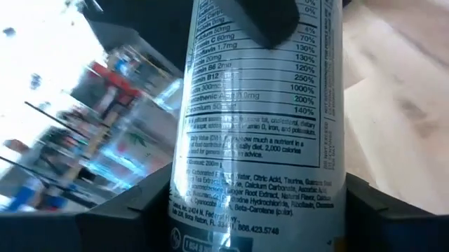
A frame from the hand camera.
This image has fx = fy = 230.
How far are the tips of the gripper jaws from the can at (257, 189)? Give it in m. Digits only.
0.058
